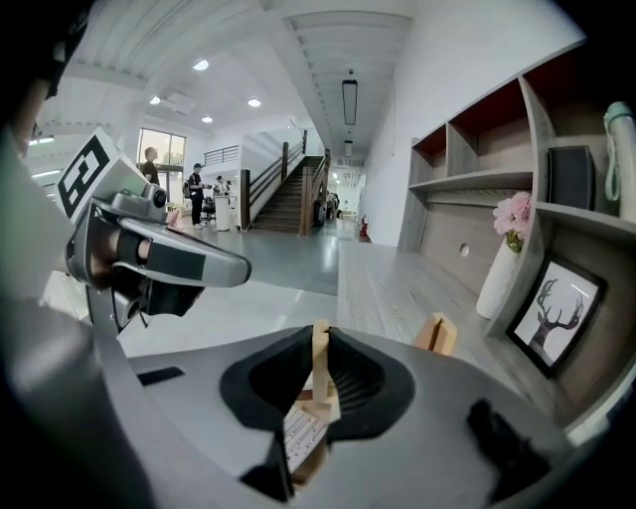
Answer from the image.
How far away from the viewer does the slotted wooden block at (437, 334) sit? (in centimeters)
The depth is 10.3 centimeters.
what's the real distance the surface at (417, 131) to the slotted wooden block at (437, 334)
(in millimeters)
Estimated: 1366 millimeters.
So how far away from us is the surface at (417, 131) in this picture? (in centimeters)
Roughly 81.7 centimeters.
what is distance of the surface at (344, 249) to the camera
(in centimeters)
Close to 69.6 centimeters.
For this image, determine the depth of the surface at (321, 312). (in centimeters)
The depth is 113.7 centimeters.
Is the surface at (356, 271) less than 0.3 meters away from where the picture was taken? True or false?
False.
